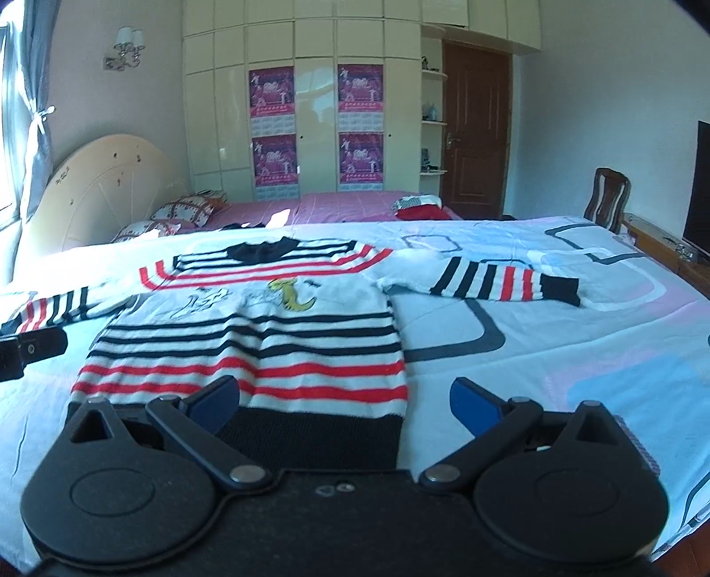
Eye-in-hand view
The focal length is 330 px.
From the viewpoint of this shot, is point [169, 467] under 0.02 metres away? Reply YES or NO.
NO

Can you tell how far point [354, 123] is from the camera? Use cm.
252.3

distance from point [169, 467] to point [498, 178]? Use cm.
395.7

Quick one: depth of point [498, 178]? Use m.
3.293

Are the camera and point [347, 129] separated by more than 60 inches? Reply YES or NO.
YES

